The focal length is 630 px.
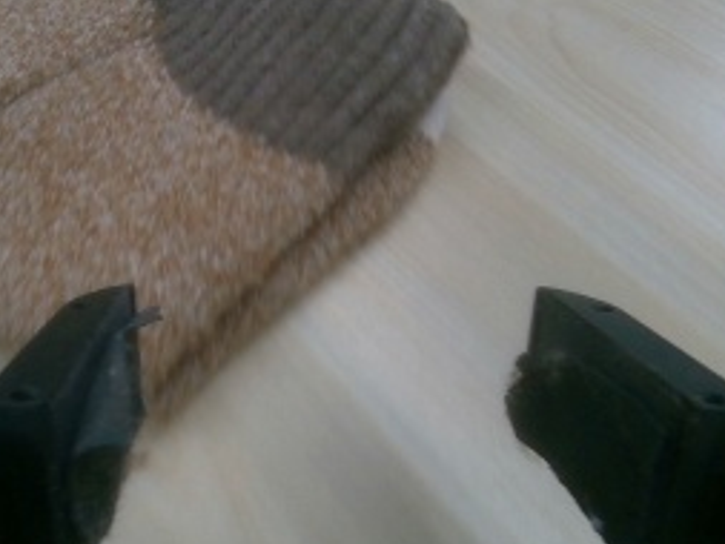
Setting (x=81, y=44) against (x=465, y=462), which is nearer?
(x=465, y=462)

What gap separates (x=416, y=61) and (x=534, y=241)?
0.06 m

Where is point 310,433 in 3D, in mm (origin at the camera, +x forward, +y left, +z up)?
(157, 13, -41)

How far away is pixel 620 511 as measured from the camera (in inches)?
3.22

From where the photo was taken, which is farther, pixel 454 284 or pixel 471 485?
pixel 454 284

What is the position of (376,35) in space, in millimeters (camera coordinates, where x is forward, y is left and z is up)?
(175, -3, 65)

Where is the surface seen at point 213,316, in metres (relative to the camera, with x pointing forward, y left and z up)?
(0.151, 0.037, -0.011)

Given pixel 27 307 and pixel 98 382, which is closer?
pixel 98 382

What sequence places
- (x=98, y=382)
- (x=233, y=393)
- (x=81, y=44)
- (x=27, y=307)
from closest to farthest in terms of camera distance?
(x=98, y=382) → (x=27, y=307) → (x=233, y=393) → (x=81, y=44)

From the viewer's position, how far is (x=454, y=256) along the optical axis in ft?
0.60

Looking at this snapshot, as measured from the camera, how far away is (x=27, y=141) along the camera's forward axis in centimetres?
15.7

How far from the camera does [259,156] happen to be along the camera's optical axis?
0.547 feet

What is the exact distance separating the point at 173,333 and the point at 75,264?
0.099ft

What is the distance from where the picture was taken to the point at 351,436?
157 mm

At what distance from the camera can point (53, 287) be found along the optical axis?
0.467 feet

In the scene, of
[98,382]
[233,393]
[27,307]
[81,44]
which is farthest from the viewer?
[81,44]

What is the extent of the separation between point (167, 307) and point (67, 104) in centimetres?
6.9

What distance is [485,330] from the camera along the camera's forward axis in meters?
0.17

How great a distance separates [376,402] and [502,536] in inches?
1.65

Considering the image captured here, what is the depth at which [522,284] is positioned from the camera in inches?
7.06

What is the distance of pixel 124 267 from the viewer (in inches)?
5.79

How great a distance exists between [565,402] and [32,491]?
0.235 ft
